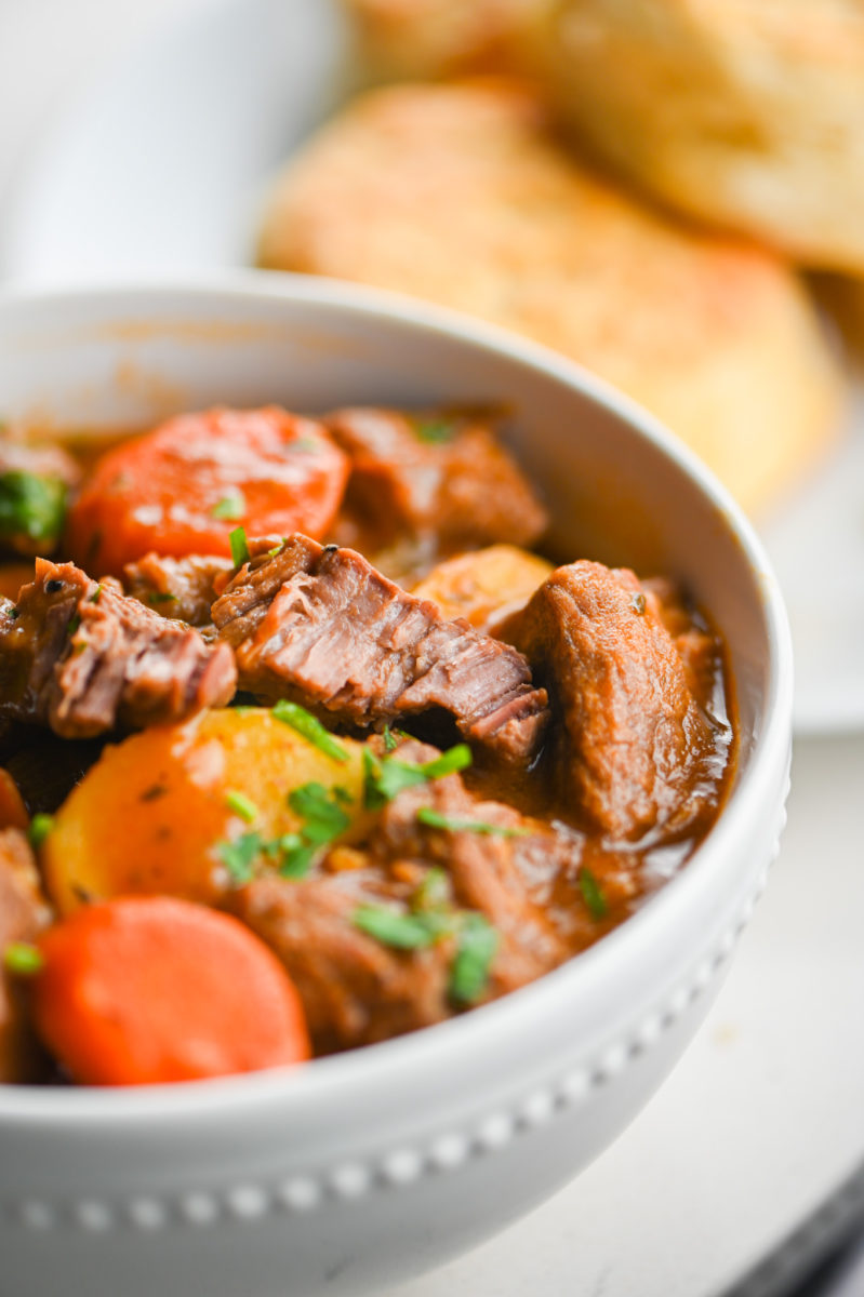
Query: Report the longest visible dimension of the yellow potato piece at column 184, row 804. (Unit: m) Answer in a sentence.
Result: At full length, the yellow potato piece at column 184, row 804 measures close to 0.031 metres.
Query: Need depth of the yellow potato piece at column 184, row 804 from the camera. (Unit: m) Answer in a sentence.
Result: From the viewpoint of this photo, the yellow potato piece at column 184, row 804 is 0.186 metres away.
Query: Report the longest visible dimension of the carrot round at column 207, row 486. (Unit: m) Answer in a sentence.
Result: The estimated length of the carrot round at column 207, row 486 is 0.033 metres.
